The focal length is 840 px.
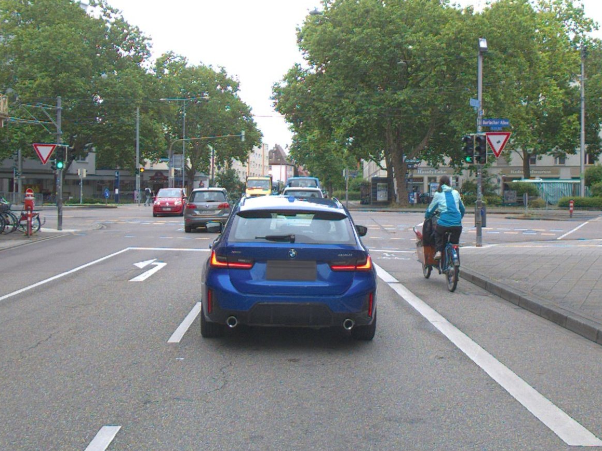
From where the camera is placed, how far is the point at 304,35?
70.0m

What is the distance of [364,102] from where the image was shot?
6538 cm

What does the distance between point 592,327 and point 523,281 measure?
449cm

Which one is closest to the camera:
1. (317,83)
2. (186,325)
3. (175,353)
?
(175,353)

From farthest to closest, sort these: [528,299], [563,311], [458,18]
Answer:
[458,18]
[528,299]
[563,311]

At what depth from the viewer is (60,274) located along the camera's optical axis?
15988mm

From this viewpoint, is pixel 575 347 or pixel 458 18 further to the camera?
pixel 458 18

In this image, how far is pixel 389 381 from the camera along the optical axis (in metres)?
7.02

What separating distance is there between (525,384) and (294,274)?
229 centimetres

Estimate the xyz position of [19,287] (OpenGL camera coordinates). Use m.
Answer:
(-4.67, -0.97, -14.08)

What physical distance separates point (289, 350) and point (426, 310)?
11.6ft

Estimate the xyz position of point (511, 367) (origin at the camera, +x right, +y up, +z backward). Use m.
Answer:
(1.87, -1.20, -7.48)

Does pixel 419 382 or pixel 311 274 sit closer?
pixel 419 382

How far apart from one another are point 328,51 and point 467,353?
59596 mm

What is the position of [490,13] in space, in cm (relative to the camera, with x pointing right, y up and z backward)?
(1508, 1612, -6596)

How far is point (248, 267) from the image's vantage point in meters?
7.84

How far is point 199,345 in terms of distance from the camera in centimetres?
840

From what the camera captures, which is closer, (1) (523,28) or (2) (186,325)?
(2) (186,325)

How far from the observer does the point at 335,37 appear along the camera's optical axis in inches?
2560

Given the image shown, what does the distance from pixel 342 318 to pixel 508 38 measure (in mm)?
61433

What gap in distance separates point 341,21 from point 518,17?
1400cm

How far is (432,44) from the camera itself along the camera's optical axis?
62.2m

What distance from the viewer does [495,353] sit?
8.15m
